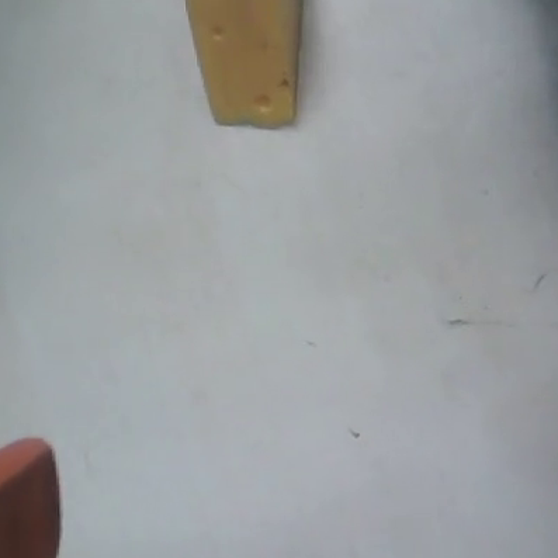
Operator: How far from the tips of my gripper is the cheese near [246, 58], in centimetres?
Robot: Close to 18.1 centimetres.
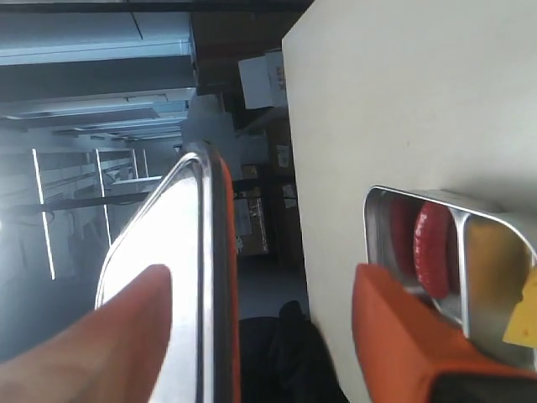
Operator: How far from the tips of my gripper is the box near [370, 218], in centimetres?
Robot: Close to 30.7 centimetres.
